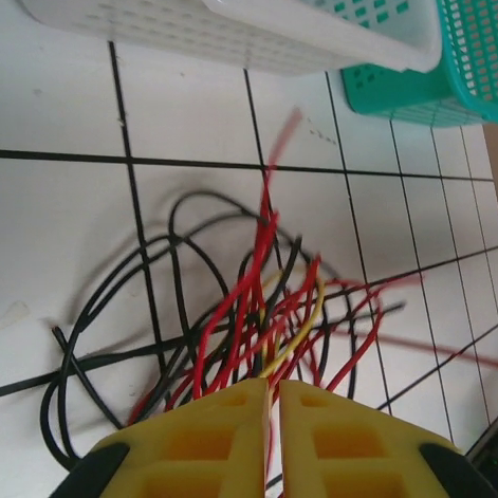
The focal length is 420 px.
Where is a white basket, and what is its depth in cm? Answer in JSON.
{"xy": [279, 32], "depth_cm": 17.3}
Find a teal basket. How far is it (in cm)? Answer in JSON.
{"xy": [483, 80], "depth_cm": 47.9}
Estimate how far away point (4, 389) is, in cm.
16.9
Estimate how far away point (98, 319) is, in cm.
19.9
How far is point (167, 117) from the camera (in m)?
0.244
